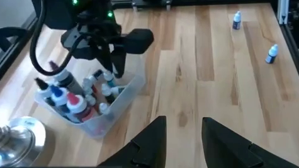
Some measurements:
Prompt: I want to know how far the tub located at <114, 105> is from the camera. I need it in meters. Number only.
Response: 0.405

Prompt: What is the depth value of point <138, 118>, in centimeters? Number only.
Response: 42.8

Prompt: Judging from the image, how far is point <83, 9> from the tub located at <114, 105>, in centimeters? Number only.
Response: 17.8

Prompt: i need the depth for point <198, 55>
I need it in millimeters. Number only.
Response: 517

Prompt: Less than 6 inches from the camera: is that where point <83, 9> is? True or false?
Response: False.

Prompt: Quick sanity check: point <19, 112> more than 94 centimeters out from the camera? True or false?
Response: False.

